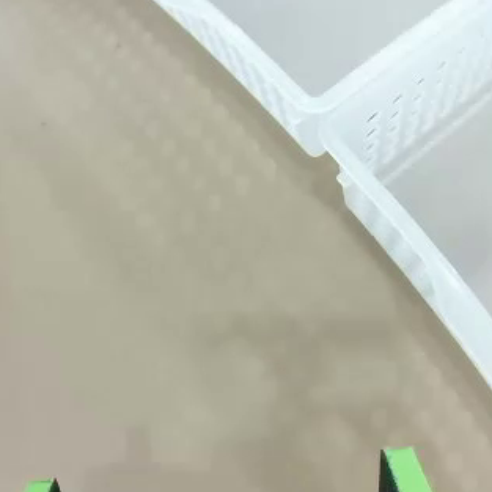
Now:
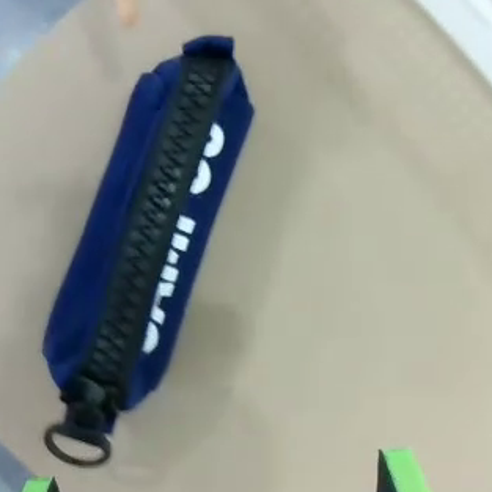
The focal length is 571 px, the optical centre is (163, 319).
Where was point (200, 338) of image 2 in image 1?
out of view
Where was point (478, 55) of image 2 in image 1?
[225, 62]
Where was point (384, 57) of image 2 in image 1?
[88, 88]
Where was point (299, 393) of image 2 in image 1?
out of view
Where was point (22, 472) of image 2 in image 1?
out of view
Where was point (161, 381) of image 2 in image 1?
out of view
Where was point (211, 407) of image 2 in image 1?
out of view
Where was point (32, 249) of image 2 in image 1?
out of view
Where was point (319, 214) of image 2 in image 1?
out of view
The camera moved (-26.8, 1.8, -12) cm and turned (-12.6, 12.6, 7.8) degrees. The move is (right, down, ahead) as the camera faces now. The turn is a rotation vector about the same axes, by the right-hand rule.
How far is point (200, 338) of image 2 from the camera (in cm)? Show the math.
Match in image 1: out of view, so can't triangulate
Depth by eye: about 37.7 cm
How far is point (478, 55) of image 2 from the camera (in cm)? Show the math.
Match in image 1: (225, 62)
Lens distortion: too large to triangulate
Depth by eye: about 33.4 cm
